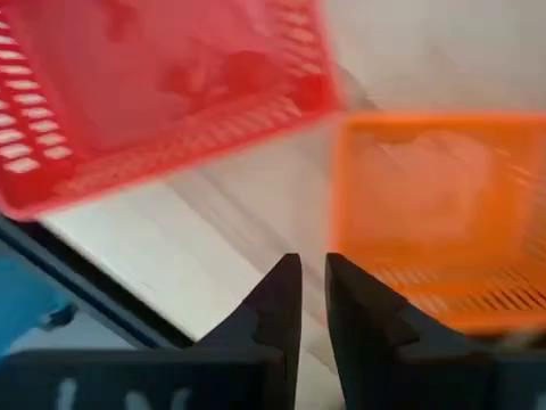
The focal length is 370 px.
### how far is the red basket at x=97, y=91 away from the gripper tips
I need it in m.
0.154 metres

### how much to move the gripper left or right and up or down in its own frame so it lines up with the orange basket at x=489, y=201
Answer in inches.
4.6 inches to the right; 0.8 inches down

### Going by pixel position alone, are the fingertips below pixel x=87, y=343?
no

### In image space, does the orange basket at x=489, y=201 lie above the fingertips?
yes

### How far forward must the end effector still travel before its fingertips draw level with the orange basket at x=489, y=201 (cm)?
11.4 centimetres

